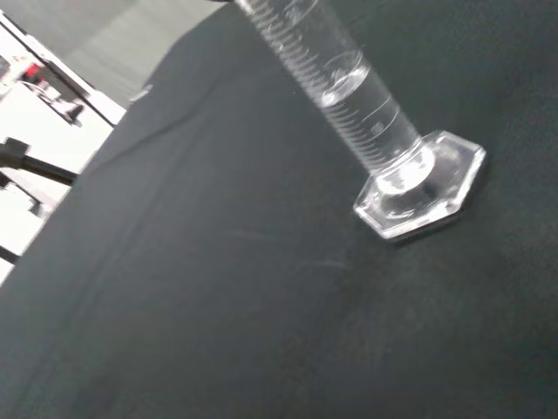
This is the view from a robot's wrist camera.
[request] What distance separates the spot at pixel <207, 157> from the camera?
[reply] approx. 45.1 cm
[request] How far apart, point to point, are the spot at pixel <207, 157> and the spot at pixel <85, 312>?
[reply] approx. 15.5 cm
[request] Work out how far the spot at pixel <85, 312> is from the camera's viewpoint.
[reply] approx. 40.0 cm
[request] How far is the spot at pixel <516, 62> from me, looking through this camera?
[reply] approx. 26.7 cm
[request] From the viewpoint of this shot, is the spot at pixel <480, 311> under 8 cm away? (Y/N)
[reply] N
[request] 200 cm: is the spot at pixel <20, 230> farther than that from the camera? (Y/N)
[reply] Y
